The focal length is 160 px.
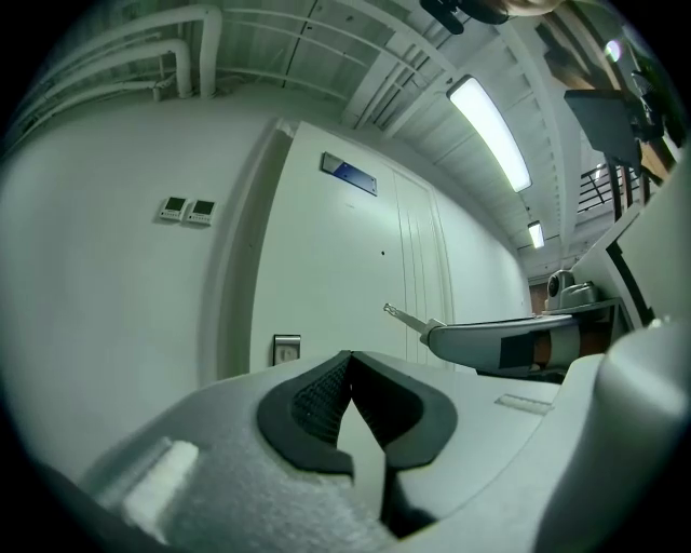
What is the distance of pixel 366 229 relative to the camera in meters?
0.614

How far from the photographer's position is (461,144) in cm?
100.7

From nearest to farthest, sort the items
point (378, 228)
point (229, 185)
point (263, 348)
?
point (263, 348) < point (229, 185) < point (378, 228)

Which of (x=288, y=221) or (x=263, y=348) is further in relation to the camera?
(x=288, y=221)

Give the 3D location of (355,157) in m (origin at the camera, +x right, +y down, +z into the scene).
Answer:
(0.049, -0.568, 0.683)

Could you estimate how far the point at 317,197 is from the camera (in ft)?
1.731

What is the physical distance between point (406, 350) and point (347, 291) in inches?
14.05

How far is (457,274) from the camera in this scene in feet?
3.063

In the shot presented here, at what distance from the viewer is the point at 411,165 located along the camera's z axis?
3.354 ft

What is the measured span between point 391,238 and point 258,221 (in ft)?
1.714

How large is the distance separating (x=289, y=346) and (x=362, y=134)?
1204 millimetres

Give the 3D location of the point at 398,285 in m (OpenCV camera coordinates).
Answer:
(0.218, 0.044, 0.647)

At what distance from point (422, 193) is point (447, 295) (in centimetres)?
67.0

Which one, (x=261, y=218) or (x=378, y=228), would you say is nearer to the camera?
(x=261, y=218)

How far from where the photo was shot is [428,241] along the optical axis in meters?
0.847

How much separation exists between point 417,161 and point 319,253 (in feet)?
4.035

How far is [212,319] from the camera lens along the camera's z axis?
362 millimetres

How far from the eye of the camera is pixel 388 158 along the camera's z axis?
0.855m

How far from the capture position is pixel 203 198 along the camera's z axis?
40.0 cm

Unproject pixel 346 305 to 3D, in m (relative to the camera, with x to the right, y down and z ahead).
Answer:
(0.001, 0.095, 0.504)

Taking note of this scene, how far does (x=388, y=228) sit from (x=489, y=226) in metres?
2.020

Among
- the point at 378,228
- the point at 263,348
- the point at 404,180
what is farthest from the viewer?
the point at 404,180
